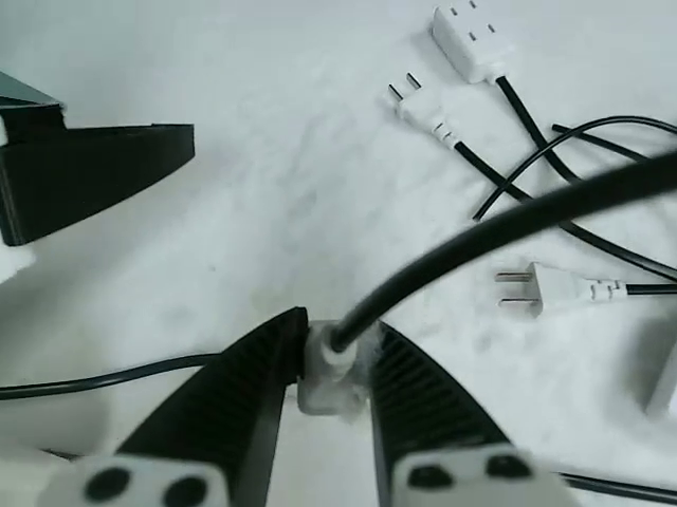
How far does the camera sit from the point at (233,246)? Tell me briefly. Roughly 240 mm.
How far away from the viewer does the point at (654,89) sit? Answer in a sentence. The point at (654,89) sits about 254 mm away.
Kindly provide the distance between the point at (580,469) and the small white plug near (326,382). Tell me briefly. Around 121 mm, point to point.
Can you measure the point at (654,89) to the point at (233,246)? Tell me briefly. ~237 mm
